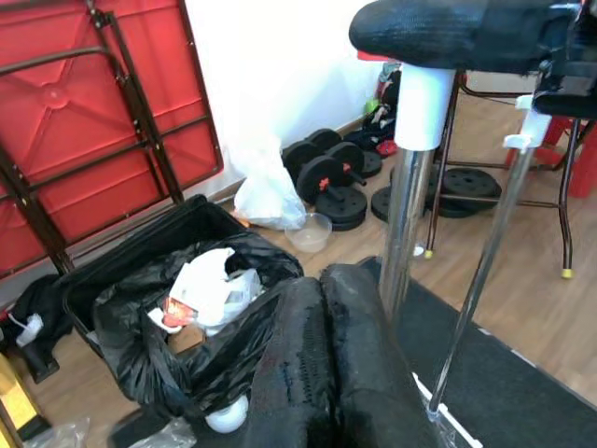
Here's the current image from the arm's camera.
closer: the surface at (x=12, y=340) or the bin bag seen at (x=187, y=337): The bin bag seen at (x=187, y=337)
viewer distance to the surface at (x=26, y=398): 87 centimetres
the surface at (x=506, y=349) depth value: 95 centimetres
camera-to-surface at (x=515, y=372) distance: 90 centimetres
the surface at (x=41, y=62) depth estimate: 84 centimetres
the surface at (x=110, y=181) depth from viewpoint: 106 centimetres
